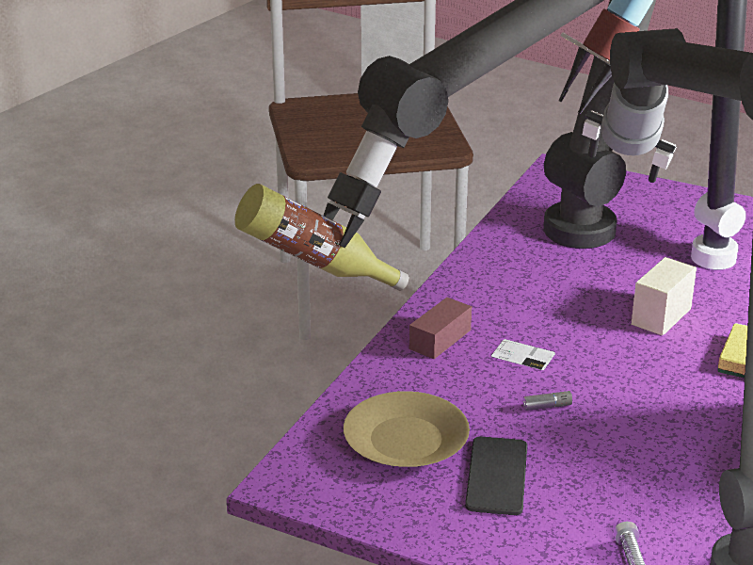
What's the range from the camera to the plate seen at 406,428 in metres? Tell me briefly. 2.03 meters, roughly.
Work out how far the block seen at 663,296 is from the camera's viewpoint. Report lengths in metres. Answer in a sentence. It's roughly 2.21 meters from the lens.
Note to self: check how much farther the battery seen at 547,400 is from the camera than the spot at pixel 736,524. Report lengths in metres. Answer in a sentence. It's 0.37 meters deeper.
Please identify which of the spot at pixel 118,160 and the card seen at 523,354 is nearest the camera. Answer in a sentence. That would be the card seen at 523,354.
